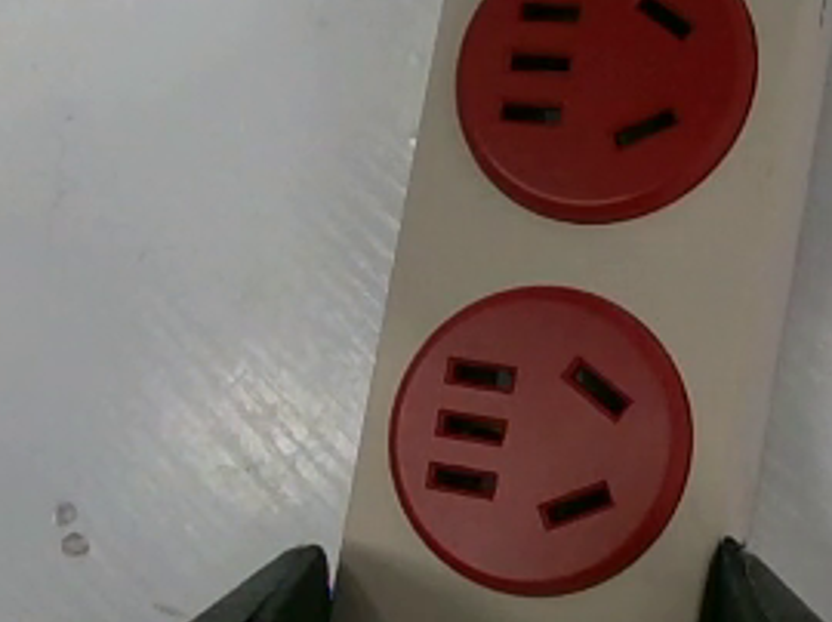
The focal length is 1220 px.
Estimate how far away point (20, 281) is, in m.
0.20
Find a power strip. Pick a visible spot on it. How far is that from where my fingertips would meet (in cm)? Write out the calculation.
Where the fingertips would meet: at (517, 585), depth ≈ 14.9 cm
Power strip: at (568, 417), depth ≈ 14.0 cm
Ahead = object depth - fingertip depth = 14.0 - 14.9 = -0.9 cm
Right of the fingertips ≈ 0.6 cm
Down from the fingertips ≈ -2.0 cm
Distance = √(ahead² + right² + down²) = √((-0.9)² + 0.6² + (-2.0)²) = 2.3 cm
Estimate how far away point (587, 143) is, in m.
0.14
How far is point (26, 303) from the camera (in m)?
0.20
